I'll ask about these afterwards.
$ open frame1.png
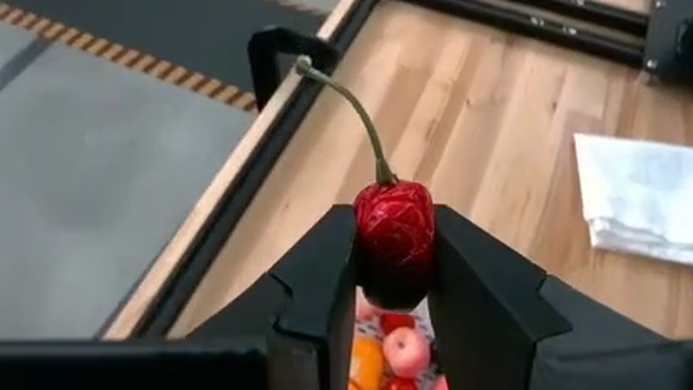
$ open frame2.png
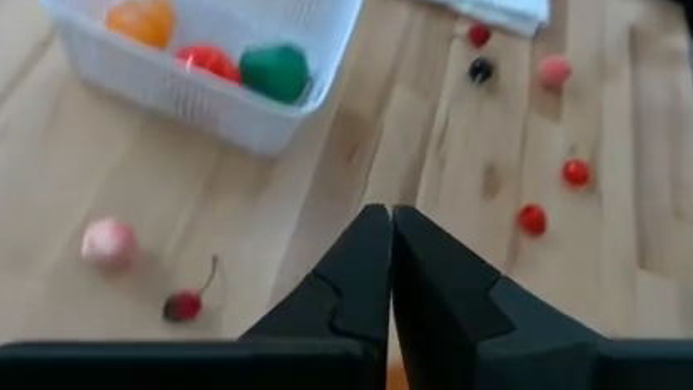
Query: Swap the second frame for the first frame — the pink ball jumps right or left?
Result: Right
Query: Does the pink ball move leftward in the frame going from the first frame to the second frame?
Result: Yes
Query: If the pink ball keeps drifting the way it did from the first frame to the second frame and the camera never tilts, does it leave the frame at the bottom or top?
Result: Top
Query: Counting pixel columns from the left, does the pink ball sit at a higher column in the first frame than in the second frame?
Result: Yes
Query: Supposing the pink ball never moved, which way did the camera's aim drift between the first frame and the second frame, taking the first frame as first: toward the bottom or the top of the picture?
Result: The bottom
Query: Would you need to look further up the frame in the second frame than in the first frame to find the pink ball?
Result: Yes
